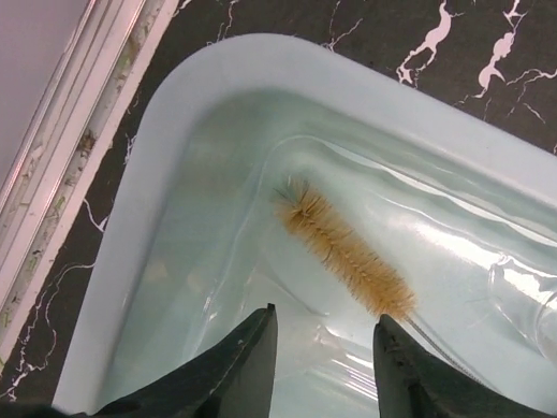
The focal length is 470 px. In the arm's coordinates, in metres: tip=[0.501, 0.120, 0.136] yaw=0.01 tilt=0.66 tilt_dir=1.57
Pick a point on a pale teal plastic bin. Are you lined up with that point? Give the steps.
Pale teal plastic bin: at (205, 91)
Where the gripper would land if it went straight down: (323, 255)
Error right in the image ~ -0.025 m
Error up in the image ~ 0.064 m
Image right, in the arm's axes = (cos(yaw), sin(yaw)) = (cos(0.01), sin(0.01)) = (1.000, 0.010)
Image up, in the arm's axes = (-sin(yaw), cos(yaw)) = (-0.010, 1.000)
Move = error right * image right + error up * image up = -0.025 * (1.000, 0.010) + 0.064 * (-0.010, 1.000) = (-0.026, 0.064) m
New position = tip + move = (0.501, 0.120) + (-0.026, 0.064) = (0.475, 0.184) m
Length of the move = sqrt((-0.026)**2 + 0.064**2) = 0.069 m
Lined up (within 0.02 m)? 0.069 >= 0.02, so no
